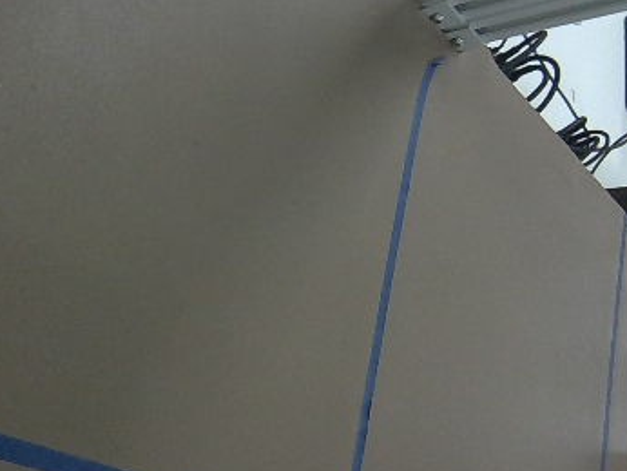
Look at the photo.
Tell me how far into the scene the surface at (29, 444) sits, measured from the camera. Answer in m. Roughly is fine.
0.35 m

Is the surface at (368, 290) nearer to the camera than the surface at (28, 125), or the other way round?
The surface at (28, 125)

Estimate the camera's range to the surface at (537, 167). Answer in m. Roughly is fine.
0.77 m

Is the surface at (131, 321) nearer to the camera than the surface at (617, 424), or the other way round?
The surface at (131, 321)

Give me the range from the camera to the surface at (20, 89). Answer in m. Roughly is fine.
0.36 m

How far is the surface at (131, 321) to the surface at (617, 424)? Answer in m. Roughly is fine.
0.63 m

